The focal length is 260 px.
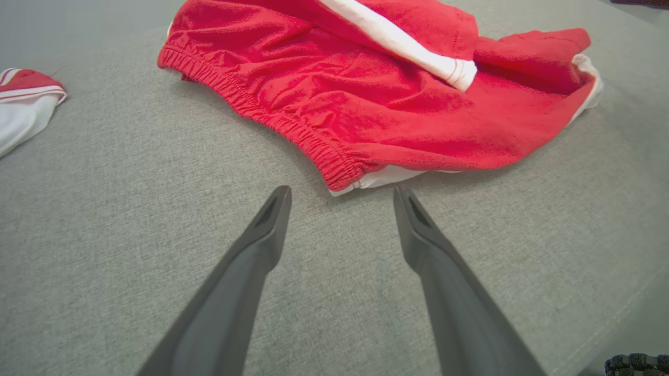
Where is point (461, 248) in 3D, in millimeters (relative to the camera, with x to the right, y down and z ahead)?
(77, 42, 154)

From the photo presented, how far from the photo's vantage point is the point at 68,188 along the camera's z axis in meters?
0.16

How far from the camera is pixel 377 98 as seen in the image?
199 mm

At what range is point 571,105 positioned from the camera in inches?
6.94

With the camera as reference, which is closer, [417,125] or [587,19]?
[417,125]

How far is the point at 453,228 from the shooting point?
0.16 metres

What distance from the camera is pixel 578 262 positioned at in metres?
0.16

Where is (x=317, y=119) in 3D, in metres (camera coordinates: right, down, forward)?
(-0.012, -0.043, 0.179)

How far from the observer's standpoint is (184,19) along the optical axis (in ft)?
0.65

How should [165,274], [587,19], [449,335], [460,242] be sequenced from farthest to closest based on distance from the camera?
[587,19] > [460,242] > [165,274] > [449,335]

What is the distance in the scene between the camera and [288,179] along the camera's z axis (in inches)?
6.64

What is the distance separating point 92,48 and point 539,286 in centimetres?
47.0

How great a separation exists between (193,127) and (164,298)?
4.78 inches

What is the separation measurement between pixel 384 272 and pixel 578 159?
0.19 meters

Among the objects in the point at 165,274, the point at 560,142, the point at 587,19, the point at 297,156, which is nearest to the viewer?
the point at 165,274

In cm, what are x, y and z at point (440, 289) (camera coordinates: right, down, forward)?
(2.8, 2.8, 6.6)

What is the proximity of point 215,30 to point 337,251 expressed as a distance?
194mm

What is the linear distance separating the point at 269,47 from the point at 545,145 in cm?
23.8

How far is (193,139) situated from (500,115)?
0.725 ft

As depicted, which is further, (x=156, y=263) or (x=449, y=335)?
(x=156, y=263)

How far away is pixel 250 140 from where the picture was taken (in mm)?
186

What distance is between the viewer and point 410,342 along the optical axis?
0.426ft
